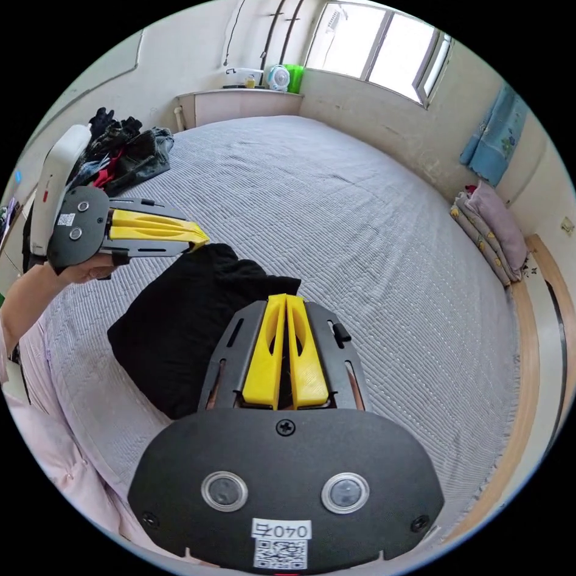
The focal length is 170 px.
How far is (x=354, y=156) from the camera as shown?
0.759 m

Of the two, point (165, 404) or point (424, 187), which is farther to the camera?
point (424, 187)

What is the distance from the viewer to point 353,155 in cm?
76.3

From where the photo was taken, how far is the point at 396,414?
0.208m

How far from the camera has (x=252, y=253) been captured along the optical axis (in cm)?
30.8

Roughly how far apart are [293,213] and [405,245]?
340 mm

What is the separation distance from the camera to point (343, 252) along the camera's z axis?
35.3cm

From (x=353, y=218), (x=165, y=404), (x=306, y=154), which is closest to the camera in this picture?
(x=165, y=404)

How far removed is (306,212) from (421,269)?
0.354 metres

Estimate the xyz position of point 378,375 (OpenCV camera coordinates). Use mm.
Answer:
(152, 146, 239)

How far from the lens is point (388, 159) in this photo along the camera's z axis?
987mm

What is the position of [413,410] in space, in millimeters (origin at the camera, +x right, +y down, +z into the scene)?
(236, 226, 213)

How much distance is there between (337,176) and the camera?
548 mm

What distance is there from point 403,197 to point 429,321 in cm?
60.3

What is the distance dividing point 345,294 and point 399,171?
3.876 feet

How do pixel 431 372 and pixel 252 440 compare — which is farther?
pixel 431 372

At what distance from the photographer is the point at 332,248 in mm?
352

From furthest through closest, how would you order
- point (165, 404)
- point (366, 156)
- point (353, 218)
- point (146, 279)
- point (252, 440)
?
1. point (366, 156)
2. point (353, 218)
3. point (146, 279)
4. point (165, 404)
5. point (252, 440)

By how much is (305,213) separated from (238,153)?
43.7cm

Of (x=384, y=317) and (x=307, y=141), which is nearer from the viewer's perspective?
(x=384, y=317)

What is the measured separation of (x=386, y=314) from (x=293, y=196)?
36.9 cm

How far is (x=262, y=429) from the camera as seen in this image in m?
0.042

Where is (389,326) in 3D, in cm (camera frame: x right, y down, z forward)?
(19.5, 7.3, 28.7)
